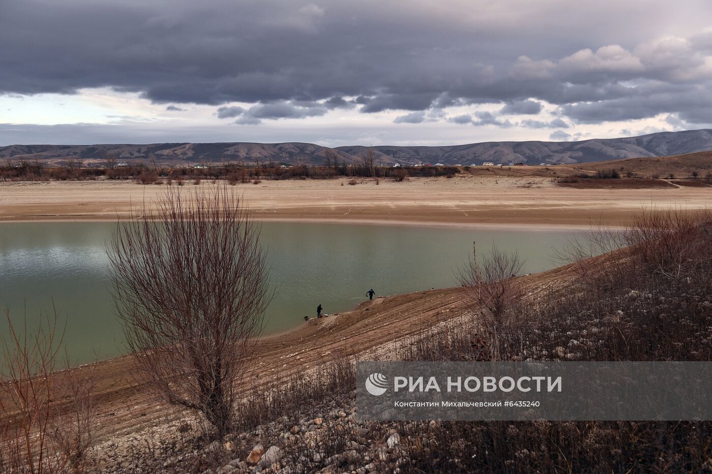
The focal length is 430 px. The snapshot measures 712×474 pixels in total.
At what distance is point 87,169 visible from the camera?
75125mm

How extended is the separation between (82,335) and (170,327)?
1086cm

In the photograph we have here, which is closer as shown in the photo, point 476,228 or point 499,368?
point 499,368

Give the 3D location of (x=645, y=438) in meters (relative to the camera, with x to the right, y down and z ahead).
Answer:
(3.12, 2.17, 4.63)

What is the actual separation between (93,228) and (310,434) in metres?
40.4

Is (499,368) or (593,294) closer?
(499,368)

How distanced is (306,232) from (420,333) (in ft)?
86.1

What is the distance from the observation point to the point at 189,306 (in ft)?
21.7

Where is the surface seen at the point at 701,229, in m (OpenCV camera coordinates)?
(11.48, -0.25, 14.29)

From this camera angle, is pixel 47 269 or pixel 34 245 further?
pixel 34 245

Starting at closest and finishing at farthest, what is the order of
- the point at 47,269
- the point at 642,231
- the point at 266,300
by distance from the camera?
the point at 642,231 → the point at 266,300 → the point at 47,269

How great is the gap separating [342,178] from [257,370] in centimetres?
5757

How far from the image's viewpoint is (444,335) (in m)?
10.8

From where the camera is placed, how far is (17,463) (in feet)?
15.6

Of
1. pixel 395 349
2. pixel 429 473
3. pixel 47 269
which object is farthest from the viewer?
pixel 47 269

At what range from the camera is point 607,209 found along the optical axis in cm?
4334

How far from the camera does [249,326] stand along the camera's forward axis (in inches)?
318

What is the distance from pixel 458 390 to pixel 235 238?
176 inches

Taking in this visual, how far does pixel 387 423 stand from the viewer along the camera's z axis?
6223 millimetres

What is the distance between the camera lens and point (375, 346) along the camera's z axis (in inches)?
455

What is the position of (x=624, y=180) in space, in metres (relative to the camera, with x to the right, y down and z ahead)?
(35.88, -7.55, 57.47)

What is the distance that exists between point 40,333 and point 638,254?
1951 centimetres

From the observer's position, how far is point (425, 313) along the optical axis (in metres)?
14.9
